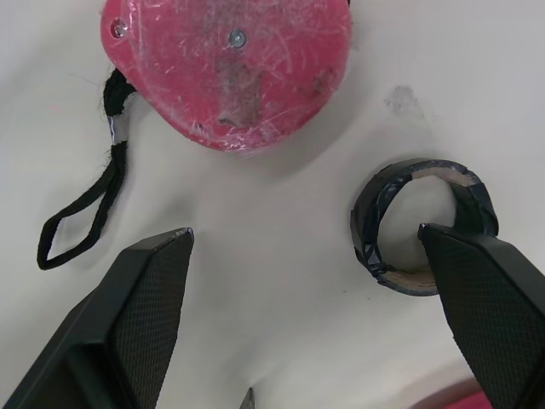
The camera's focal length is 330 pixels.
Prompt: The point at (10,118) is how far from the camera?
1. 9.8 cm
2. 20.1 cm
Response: 1. 9.8 cm

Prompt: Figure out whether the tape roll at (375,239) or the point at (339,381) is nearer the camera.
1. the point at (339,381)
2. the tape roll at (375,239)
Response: 2. the tape roll at (375,239)

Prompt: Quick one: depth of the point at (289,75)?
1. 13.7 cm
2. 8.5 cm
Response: 2. 8.5 cm

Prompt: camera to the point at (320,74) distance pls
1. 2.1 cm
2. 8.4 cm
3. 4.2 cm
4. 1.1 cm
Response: 2. 8.4 cm

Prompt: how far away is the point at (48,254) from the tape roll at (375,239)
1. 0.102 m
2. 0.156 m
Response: 1. 0.102 m

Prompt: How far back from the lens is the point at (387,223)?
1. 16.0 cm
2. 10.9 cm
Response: 2. 10.9 cm

